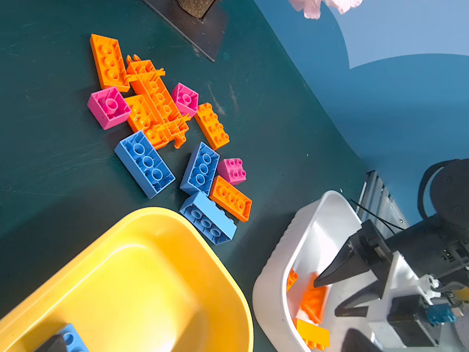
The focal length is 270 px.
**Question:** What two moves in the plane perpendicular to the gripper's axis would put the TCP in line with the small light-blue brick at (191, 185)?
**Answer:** 10 millimeters left, 56 millimeters down

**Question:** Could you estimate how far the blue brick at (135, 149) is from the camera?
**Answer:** 286 millimeters

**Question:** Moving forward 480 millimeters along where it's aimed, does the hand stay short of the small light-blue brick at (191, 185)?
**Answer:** no

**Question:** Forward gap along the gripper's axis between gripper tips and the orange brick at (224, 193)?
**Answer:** 256 millimeters

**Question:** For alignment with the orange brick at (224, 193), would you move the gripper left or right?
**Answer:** right

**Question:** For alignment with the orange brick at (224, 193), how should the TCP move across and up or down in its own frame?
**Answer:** 31 millimeters right, 85 millimeters down

